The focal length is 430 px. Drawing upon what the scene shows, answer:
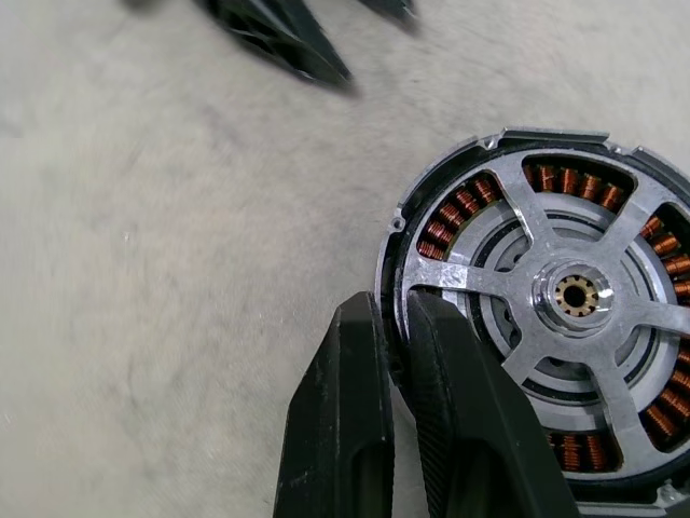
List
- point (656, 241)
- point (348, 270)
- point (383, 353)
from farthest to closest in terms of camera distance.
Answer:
point (348, 270)
point (656, 241)
point (383, 353)

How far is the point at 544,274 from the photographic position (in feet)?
0.313

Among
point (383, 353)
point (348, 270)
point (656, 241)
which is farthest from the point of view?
point (348, 270)

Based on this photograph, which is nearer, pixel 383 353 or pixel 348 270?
pixel 383 353

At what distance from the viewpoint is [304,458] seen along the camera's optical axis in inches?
2.32

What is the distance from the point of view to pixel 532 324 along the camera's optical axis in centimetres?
9.3

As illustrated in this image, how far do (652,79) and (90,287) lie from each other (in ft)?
0.672

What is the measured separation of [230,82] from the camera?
0.142 m

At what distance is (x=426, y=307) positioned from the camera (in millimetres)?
88

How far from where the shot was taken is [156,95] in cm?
13.8

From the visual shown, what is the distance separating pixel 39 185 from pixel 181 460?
0.302 ft

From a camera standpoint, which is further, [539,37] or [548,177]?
[539,37]

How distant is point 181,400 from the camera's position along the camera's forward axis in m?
0.116

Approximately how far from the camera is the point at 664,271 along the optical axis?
3.90 inches

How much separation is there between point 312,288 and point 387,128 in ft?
0.196

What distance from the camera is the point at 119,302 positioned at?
0.397 feet

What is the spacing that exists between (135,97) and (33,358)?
3.35 inches

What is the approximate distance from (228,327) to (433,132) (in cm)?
9.2

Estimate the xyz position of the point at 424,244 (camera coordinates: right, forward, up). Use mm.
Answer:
(20, 104, 4)

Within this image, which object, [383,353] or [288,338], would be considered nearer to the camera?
[383,353]

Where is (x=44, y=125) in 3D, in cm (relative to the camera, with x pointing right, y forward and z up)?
(-9.4, 13.2, 4.2)

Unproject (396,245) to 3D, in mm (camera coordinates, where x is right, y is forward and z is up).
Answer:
(14, 108, 4)

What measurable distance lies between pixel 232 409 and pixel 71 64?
0.406 ft
